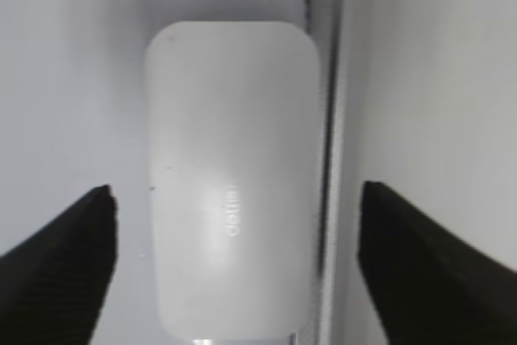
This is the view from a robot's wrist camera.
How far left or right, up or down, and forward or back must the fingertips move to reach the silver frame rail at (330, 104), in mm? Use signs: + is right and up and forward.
44, 2, 77
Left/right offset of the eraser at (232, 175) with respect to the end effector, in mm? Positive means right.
-1
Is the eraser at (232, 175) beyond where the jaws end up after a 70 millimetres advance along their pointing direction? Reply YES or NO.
NO.
